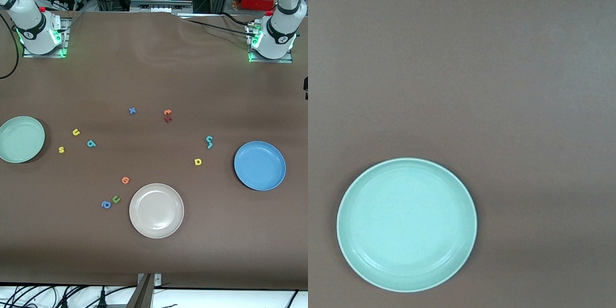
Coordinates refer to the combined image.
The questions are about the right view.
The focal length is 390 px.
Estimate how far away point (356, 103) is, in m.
0.53
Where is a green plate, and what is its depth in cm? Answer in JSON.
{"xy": [406, 225], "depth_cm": 57.3}
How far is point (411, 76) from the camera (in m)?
0.52
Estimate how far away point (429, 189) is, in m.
0.56
